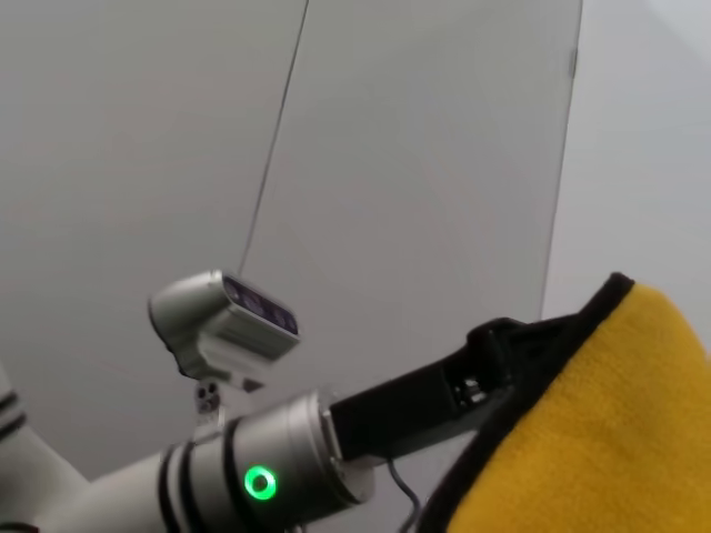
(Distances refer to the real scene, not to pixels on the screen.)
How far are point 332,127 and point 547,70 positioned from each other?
336 mm

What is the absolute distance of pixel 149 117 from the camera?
24.77 inches

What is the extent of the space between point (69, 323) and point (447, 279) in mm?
398

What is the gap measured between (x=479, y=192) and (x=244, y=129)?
29.4cm

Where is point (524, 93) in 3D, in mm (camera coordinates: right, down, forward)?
(206, -222, 860)

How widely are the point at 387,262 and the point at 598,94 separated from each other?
1.197 feet

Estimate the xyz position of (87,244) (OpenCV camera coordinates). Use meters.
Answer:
(-0.240, -0.020, 0.590)

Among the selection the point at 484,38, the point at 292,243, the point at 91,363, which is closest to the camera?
the point at 91,363

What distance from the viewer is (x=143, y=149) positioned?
2.045 feet

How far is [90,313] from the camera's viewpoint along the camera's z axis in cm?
58.3

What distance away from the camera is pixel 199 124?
0.65m

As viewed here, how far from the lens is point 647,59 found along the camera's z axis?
0.79 metres

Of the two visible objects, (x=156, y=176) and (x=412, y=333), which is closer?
(x=156, y=176)

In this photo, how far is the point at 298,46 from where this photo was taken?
0.71 metres

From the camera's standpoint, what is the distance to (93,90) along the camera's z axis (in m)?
0.61

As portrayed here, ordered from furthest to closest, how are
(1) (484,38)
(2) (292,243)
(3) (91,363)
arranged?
(1) (484,38) > (2) (292,243) > (3) (91,363)

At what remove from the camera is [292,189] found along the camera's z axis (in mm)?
688

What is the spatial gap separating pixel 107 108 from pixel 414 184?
0.33 meters

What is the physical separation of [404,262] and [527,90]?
299 mm

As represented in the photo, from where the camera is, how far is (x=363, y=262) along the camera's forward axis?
718 mm

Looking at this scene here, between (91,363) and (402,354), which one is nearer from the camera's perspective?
(91,363)

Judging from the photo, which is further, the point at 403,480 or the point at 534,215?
the point at 534,215

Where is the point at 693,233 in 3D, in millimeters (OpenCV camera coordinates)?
(330, -34, 678)
